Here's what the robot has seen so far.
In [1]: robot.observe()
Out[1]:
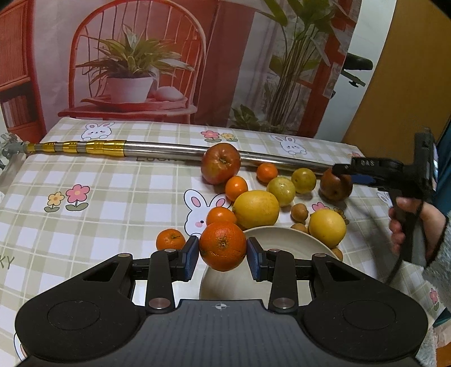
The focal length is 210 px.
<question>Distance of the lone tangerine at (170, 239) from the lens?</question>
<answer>0.224 metres.</answer>
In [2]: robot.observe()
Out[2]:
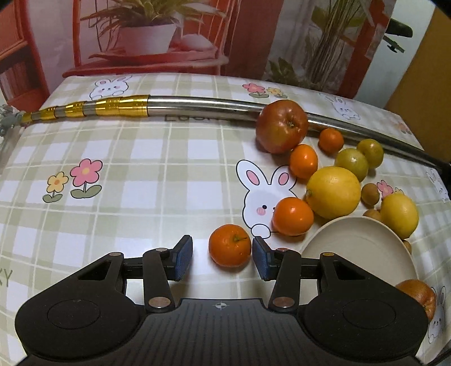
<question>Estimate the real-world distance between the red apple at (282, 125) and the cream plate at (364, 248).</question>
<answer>0.162 metres.</answer>
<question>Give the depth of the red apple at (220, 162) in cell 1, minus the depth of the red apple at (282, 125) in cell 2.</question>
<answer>0.096 metres.</answer>
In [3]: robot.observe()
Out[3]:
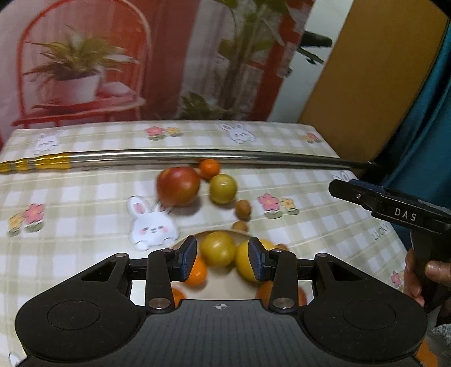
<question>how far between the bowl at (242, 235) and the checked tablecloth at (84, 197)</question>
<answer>0.252 metres.</answer>
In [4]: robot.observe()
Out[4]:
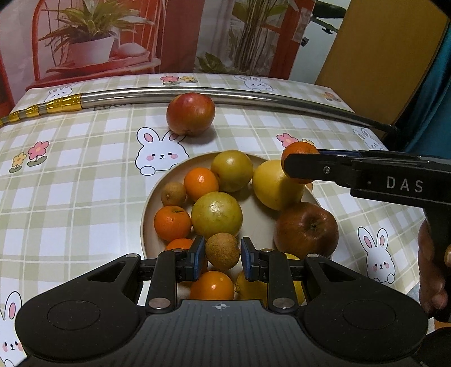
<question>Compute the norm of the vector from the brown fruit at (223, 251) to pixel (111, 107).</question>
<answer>0.319 metres.</answer>
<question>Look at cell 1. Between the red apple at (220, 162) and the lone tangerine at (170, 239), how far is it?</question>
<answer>0.136 metres.</answer>
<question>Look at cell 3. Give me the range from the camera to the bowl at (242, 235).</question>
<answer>0.286 metres.</answer>
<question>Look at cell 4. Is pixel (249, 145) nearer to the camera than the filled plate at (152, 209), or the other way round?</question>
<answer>The filled plate at (152, 209).</answer>
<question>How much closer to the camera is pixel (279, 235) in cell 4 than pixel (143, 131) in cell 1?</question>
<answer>0.235 metres.</answer>
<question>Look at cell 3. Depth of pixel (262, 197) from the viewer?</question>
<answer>0.381 metres.</answer>
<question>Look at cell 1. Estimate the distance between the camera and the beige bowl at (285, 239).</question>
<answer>0.269 metres.</answer>
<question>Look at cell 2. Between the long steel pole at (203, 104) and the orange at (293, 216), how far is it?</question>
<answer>0.176 metres.</answer>
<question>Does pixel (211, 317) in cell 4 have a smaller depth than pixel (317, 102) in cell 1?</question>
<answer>Yes.</answer>
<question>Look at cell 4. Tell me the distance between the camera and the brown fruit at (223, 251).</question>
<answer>0.139 metres.</answer>
